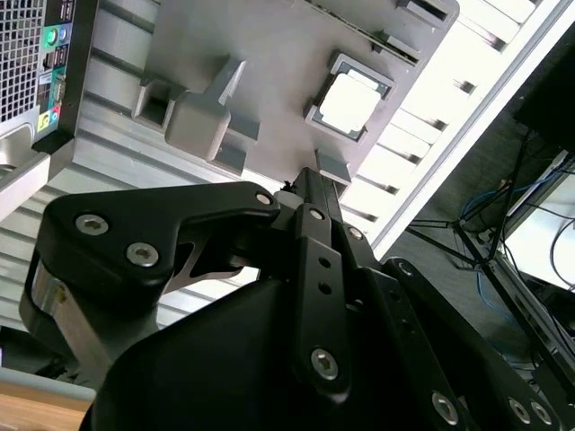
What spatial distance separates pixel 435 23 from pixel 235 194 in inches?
9.60

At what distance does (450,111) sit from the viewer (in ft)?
1.092

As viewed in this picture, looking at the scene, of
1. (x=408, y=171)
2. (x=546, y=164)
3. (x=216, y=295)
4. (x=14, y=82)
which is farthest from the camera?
(x=546, y=164)

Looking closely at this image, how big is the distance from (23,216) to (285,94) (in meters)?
0.322

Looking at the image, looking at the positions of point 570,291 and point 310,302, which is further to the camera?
point 570,291

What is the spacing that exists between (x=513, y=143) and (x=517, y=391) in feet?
4.542

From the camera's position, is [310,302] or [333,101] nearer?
[310,302]

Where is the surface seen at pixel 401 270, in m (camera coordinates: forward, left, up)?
(0.116, -0.038, -0.019)

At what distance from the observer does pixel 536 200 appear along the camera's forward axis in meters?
1.188

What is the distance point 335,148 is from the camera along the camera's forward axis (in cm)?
34.6

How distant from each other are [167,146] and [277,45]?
5.64 inches

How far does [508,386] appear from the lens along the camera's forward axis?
82mm

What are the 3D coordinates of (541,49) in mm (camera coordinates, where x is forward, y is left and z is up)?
(303, -220, 141)

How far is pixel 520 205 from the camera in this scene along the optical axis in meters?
1.204

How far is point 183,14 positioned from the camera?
0.930ft

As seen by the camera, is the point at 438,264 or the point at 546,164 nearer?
the point at 546,164

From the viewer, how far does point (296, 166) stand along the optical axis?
0.357 metres

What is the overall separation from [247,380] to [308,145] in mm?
300

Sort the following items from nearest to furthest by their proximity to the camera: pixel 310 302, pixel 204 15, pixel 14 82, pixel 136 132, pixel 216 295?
pixel 310 302 < pixel 14 82 < pixel 204 15 < pixel 136 132 < pixel 216 295

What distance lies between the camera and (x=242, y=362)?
0.210 feet

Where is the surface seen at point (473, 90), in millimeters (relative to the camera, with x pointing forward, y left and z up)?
(323, -171, 113)

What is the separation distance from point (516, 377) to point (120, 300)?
9.4 centimetres

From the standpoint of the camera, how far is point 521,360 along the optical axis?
1.904 m
